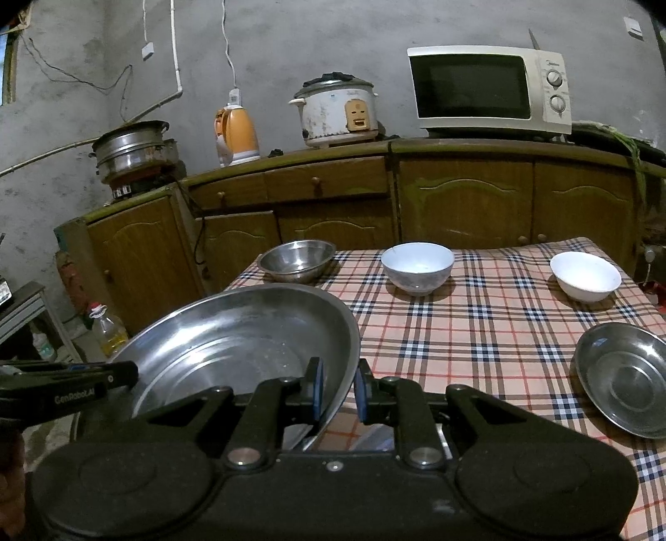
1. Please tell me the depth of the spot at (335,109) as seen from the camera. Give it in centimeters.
86.8 cm
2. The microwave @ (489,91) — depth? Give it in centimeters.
63.3 cm
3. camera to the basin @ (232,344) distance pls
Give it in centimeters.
22.7 cm
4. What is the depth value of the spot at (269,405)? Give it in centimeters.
7.9 cm
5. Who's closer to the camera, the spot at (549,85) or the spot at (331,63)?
the spot at (549,85)
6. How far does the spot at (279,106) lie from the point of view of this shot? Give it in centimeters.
123.6 cm
